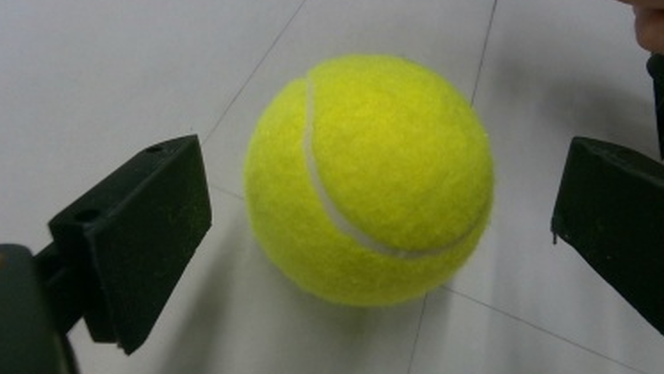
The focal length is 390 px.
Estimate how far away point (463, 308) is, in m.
0.134
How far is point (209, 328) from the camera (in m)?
0.110
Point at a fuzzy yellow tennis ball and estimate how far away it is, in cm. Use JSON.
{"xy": [369, 175], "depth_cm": 7.6}
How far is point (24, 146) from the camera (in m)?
0.120
